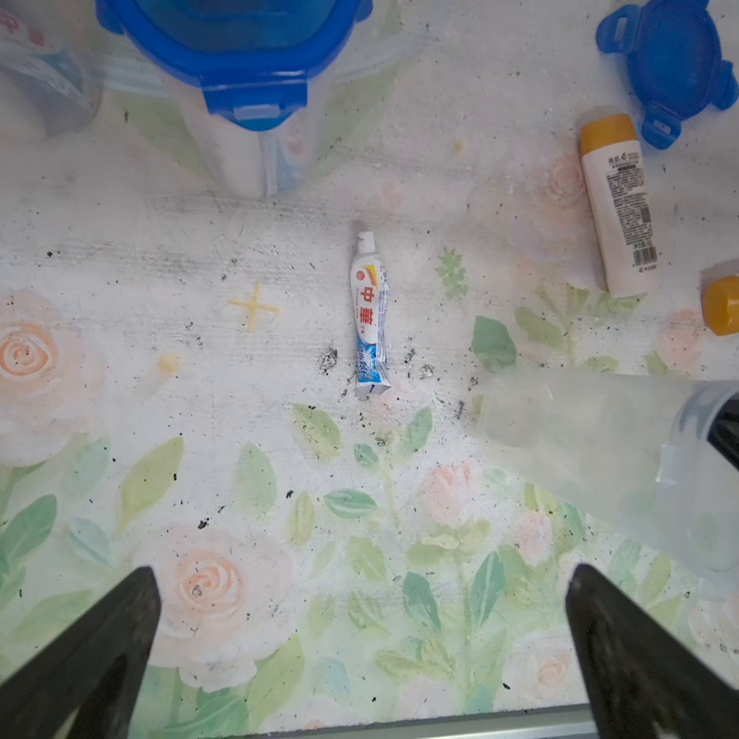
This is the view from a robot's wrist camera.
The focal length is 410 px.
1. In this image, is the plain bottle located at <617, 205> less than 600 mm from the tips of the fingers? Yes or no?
Yes.
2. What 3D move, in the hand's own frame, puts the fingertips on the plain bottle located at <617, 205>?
Right by 17.8 cm, up by 4.6 cm, forward by 24.6 cm.
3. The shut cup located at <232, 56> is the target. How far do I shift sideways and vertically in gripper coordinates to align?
Left by 4.2 cm, up by 10.8 cm.
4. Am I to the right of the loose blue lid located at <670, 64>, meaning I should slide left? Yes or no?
No.
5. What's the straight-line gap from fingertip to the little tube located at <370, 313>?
19.2 cm.
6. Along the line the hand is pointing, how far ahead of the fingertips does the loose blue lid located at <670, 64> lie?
31.5 cm.
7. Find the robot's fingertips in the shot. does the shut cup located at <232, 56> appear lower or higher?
Higher.
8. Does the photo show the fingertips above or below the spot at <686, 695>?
Above.
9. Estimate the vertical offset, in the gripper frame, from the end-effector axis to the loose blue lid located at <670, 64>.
Up by 13.2 cm.
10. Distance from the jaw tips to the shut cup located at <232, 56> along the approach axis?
9.1 cm.
